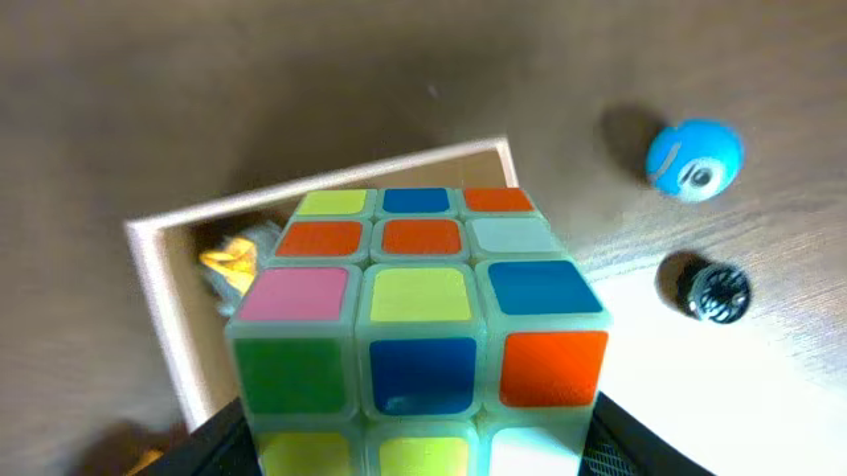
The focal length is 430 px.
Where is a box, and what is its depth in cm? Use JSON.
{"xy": [168, 237], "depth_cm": 21.2}
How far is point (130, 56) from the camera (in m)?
0.286
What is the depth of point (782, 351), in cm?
37.5
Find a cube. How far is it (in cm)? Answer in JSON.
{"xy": [418, 323], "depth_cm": 6.0}
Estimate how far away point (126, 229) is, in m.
0.291
